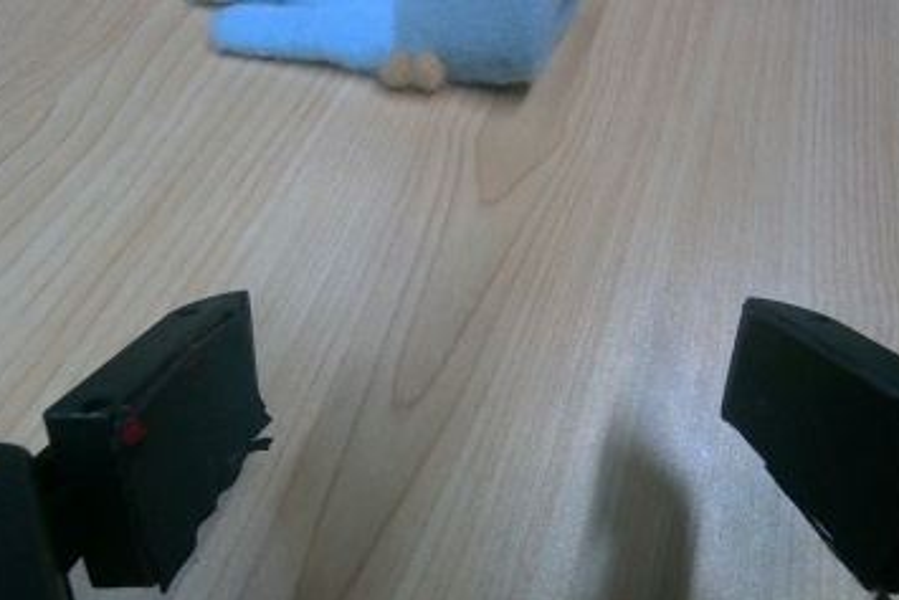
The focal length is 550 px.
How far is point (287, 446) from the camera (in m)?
0.110
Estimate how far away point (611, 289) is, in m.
0.130
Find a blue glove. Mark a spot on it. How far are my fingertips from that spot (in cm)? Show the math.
Where the fingertips would meet: at (487, 340), depth ≈ 11.4 cm
Blue glove: at (419, 44), depth ≈ 15.8 cm
Ahead = object depth - fingertip depth = 15.8 - 11.4 = 4.4 cm
Right of the fingertips ≈ -1.6 cm
Down from the fingertips ≈ -8.2 cm
Total distance = √(ahead² + right² + down²) = √(4.4² + (-1.6)² + (-8.2)²) = 9.4 cm
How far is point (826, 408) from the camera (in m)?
0.071
